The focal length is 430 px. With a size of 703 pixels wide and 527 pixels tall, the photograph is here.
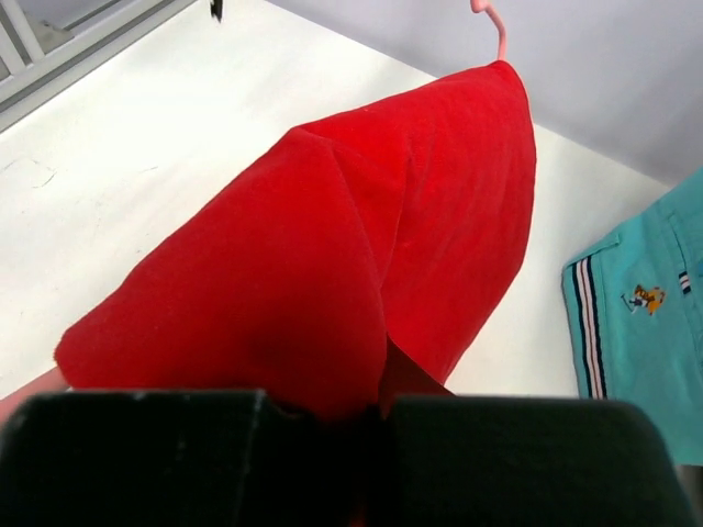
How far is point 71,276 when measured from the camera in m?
0.338

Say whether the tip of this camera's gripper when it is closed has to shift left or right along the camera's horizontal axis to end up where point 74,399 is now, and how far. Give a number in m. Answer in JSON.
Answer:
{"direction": "left", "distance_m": 0.022}

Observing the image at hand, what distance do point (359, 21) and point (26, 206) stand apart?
0.446 m

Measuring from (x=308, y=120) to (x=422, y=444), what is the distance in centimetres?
48.2

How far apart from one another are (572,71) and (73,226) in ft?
1.770

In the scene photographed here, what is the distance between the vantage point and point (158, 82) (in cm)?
47.7

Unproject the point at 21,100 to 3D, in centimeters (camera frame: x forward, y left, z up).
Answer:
(41.5, 32.7, 16.2)

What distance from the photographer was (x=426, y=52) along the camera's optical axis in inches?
21.76

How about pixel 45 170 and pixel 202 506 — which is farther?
pixel 45 170

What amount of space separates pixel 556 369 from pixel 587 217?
0.189m

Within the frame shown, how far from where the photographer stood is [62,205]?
372 mm

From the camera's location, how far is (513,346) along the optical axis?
1.178ft

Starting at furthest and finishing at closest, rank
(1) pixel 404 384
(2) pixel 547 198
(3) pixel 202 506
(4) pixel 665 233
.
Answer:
1. (2) pixel 547 198
2. (4) pixel 665 233
3. (1) pixel 404 384
4. (3) pixel 202 506

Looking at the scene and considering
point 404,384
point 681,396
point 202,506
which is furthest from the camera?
point 681,396

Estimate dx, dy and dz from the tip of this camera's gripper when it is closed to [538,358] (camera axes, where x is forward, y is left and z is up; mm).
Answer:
(207, -153, -60)

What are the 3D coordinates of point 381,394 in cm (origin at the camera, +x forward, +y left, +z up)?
(7.9, -0.5, -2.4)

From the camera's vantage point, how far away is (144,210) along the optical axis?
0.382 m

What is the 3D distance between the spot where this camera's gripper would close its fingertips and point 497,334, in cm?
24.9

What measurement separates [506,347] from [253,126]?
33.6 centimetres

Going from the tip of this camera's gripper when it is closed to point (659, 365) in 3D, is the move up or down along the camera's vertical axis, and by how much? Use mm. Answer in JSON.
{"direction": "down", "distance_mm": 49}

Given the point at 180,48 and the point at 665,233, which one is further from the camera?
the point at 180,48

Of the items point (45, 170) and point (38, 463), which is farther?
point (45, 170)

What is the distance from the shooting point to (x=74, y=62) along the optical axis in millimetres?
451

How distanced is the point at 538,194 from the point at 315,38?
0.353 m

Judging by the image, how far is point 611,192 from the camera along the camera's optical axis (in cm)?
48.1

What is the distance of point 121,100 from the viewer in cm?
45.4

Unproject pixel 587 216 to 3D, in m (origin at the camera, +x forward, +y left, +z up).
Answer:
(0.455, -0.246, 0.053)
